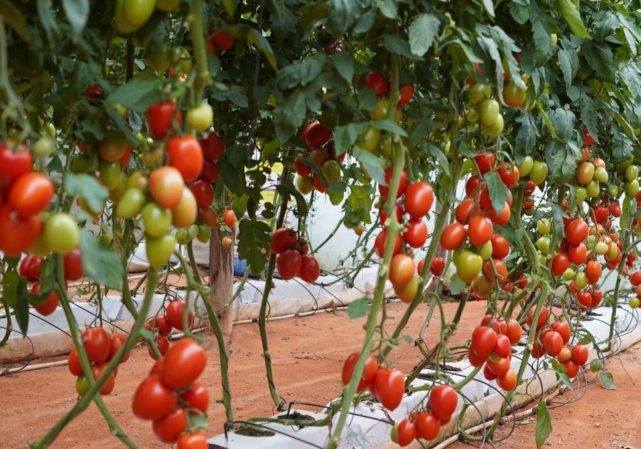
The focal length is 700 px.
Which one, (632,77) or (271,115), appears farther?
(632,77)

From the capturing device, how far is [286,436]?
64.9 inches

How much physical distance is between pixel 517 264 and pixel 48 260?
1764 millimetres

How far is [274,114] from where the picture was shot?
1.53m

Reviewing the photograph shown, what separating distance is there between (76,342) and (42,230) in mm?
325

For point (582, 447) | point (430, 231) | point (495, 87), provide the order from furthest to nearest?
point (430, 231)
point (582, 447)
point (495, 87)

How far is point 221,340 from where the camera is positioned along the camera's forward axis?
65.3 inches

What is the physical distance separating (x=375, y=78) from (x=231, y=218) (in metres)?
1.63

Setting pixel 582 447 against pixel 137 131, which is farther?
pixel 582 447

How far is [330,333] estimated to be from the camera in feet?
16.0

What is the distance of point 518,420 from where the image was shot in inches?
116

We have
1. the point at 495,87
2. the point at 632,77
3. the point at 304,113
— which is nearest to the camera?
the point at 304,113

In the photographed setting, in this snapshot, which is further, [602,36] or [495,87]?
[602,36]

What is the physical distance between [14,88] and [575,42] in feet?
4.82

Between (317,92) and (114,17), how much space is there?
368mm

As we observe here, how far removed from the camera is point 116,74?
1714 millimetres

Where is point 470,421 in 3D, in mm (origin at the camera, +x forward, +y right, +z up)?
(2696, 582, -762)

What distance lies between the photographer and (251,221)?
63.6 inches

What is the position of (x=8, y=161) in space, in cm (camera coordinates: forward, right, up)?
(75, -34, 7)

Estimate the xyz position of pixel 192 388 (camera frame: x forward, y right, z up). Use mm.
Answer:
(954, -176, -224)

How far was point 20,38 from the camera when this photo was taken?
0.93 metres

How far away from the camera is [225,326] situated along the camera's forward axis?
4.19 metres

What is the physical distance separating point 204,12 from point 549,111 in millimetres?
1126
